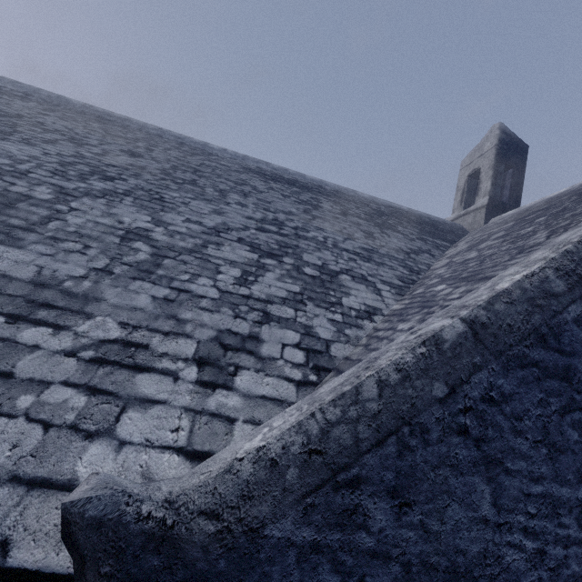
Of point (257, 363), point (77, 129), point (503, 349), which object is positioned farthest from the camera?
point (77, 129)

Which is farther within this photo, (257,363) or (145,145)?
(145,145)

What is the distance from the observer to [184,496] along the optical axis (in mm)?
1486

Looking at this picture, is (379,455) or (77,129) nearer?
(379,455)

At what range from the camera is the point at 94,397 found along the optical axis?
219 centimetres

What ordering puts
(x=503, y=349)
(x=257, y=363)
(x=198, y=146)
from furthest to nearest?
1. (x=198, y=146)
2. (x=257, y=363)
3. (x=503, y=349)

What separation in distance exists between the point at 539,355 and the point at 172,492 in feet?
7.87

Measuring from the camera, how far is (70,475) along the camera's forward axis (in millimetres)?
1792

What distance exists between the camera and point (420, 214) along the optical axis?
934 cm

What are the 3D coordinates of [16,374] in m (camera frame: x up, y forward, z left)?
(-0.62, 2.16, 2.03)

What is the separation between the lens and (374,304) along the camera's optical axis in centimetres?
432

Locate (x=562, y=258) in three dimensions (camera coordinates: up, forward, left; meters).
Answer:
(0.24, 2.14, -2.00)

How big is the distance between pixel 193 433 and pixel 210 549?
0.91 m

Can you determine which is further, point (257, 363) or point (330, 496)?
point (257, 363)

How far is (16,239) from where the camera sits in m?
3.23

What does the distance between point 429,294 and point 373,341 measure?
1.30 metres

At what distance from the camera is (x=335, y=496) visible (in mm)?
1551

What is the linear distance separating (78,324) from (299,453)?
231 cm

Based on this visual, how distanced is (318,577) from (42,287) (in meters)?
3.25

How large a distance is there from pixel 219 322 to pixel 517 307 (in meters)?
2.60

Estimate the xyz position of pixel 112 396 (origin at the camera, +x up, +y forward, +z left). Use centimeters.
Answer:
(-81, 223, 137)

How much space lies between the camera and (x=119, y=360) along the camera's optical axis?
247 centimetres

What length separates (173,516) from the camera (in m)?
1.39
